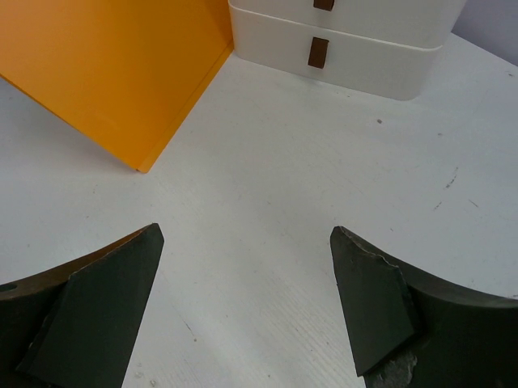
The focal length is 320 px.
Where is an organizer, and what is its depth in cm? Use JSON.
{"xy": [371, 46], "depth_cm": 36.7}
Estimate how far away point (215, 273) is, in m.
0.316
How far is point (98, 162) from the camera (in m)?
0.388
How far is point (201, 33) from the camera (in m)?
0.440
